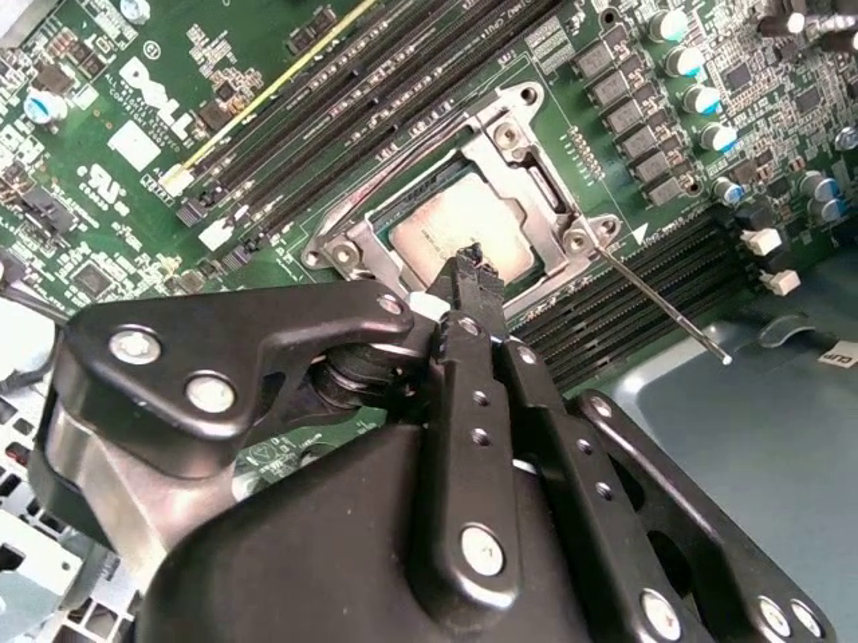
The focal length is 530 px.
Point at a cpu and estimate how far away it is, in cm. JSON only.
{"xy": [456, 228], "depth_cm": 18.6}
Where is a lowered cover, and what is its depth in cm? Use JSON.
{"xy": [532, 160], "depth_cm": 18.3}
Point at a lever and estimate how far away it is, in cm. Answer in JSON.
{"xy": [670, 308], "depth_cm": 15.3}
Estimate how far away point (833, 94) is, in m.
0.174
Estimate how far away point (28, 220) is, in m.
0.189
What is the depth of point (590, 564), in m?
0.073
